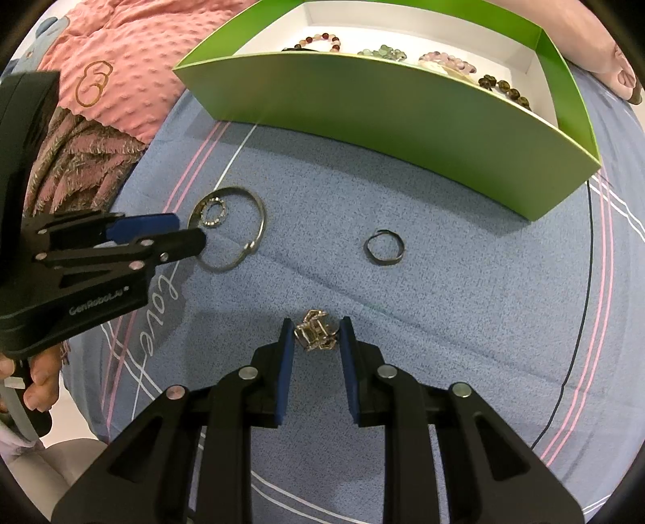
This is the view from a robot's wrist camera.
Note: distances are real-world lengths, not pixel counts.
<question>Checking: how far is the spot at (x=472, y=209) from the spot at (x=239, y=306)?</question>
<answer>15.4cm</answer>
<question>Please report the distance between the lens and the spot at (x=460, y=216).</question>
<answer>12.7cm</answer>
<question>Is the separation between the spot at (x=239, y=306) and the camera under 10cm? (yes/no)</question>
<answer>no</answer>
